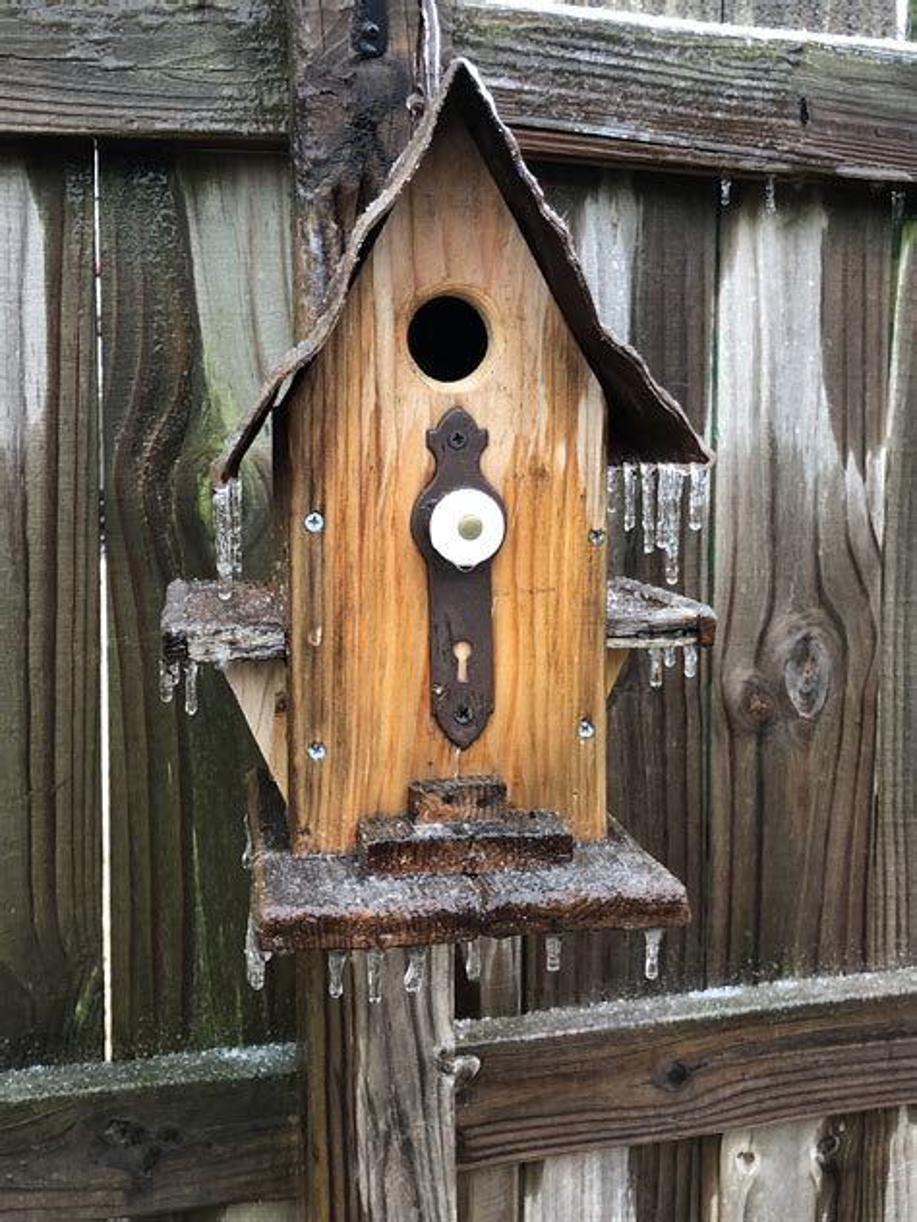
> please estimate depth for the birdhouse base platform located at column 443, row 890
About 35.1 inches from the camera.
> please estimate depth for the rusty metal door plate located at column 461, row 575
About 36.4 inches from the camera.
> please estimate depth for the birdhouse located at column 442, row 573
About 36.4 inches from the camera.
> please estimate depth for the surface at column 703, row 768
About 48.2 inches from the camera.
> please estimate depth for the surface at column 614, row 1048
About 48.2 inches from the camera.
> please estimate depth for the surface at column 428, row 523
About 36.0 inches from the camera.
